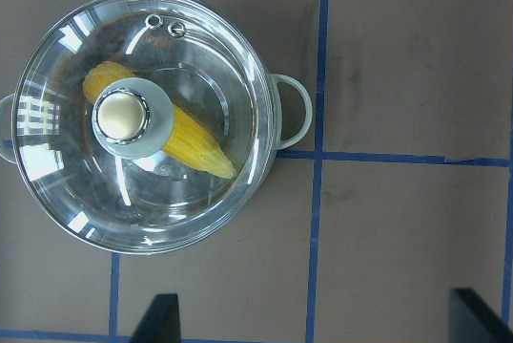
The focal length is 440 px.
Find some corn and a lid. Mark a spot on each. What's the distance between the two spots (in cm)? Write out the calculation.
Corn: at (192, 145), depth ≈ 45.4 cm
Lid: at (98, 167), depth ≈ 47.4 cm
Gap across the image ≈ 10.7 cm
Depth gap = 47.4 − 45.4 = 2.0 cm
Straight-line distance = √(gap across the image² + depth gap²) = √(10.7² + 2.0²) = 10.9 cm
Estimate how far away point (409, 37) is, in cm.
53.8
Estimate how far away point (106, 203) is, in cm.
44.8
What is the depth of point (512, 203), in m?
0.537
